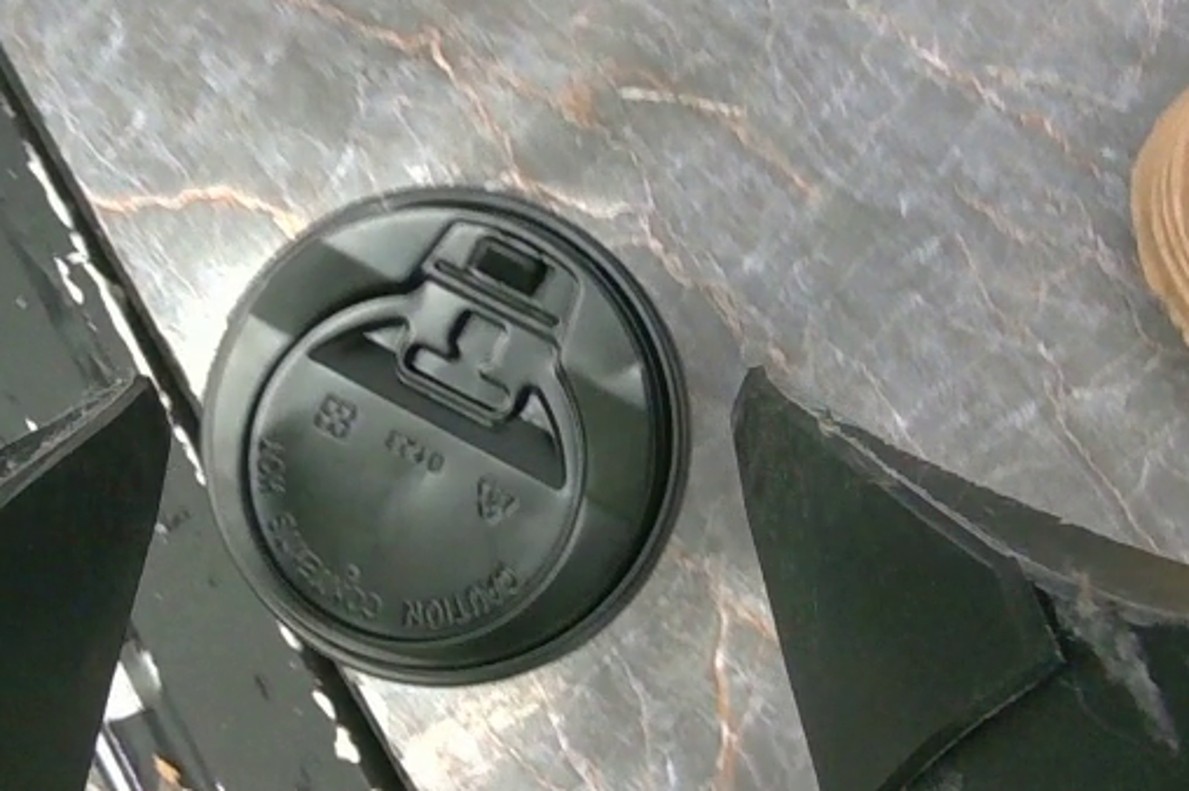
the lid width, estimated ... 8.8 cm.
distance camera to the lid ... 17.5 cm.
